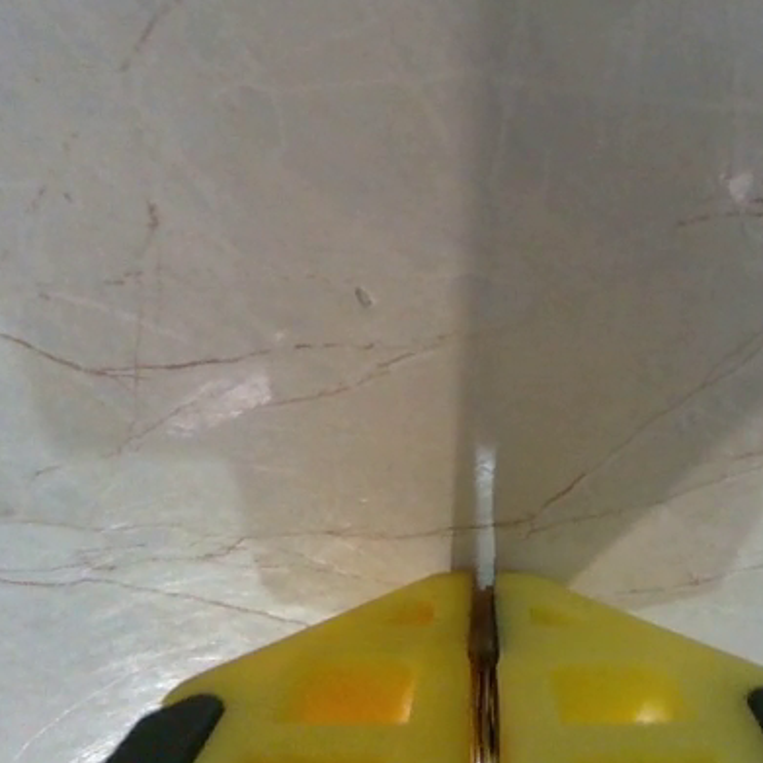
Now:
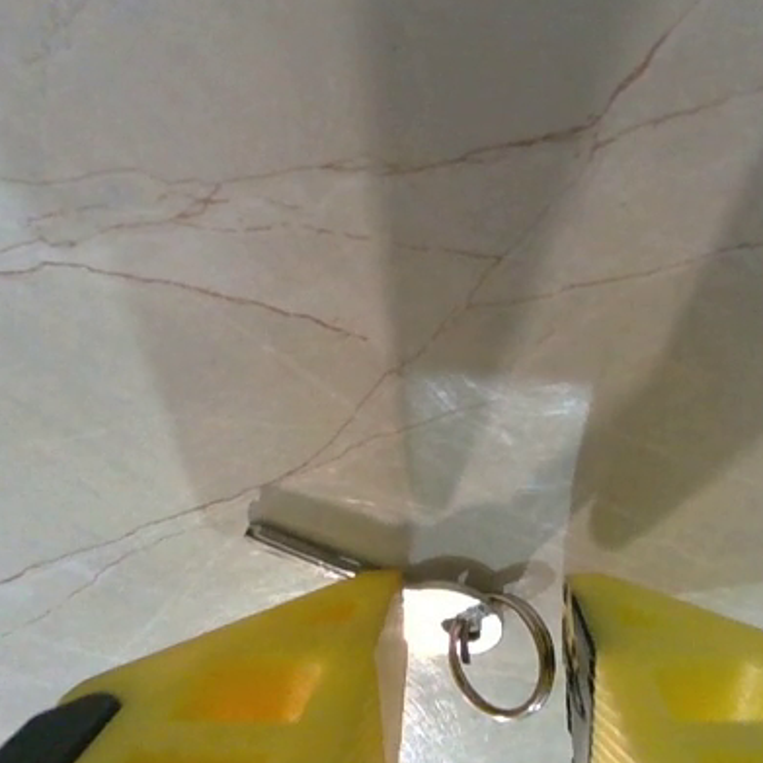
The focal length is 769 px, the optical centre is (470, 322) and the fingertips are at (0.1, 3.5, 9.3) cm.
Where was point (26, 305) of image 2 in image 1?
[60, 607]
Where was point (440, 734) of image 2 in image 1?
out of view
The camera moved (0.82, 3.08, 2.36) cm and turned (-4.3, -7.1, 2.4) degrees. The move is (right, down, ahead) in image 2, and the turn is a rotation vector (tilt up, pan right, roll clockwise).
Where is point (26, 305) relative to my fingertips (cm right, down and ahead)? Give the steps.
Same point in image 1: (60, 607)
Lens distortion: small
Corrected for the turn = (60, 607) rotated by (4.3, 7.1, -2.4) degrees = (193, 543)
Parallax in y = 543 - 305 = 238 px
Pixels from centre = 543 - 322 = 221 px
Depth = (focal length * move down - pixels from centre * move ahead) / parallax = (769 * 3.08 - 221 * 2.36) / 238 = (2368.52 - 521.56) / 238 = 1846.96 / 238 = 7.8 cm
Right of the camera = (x - centre x) * depth / focal length = (26 - 470) * 7.8 / 769 = -4.5 cm
Down from the camera = (y - centre y) * depth / focal length = (305 - 322) * 7.8 / 769 = -0.2 cm
Offset = (right, down, depth) - fingertips = (-4.5, -0.2, 7.8) - (0.1, 3.5, 9.3) = (-4.6, -3.7, -1.5) cm
Between the fingers? no
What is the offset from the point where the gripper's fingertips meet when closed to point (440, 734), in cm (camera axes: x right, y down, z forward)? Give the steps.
Same point in image 1: out of view, so can't triangulate
Depth ≈ 11.7 cm
Right of the camera = (x - centre x) * depth / focal length = (440 - 470) * 11.7 / 769 = -0.5 cm
Down from the camera = (y - centre y) * depth / focal length = (734 - 322) * 11.7 / 769 = 6.3 cm
Offset = (right, down, depth) - fingertips = (-0.5, 6.3, 11.7) - (0.1, 3.5, 9.3) = (-0.6, 2.8, 2.4) cm
Between the fingers? no
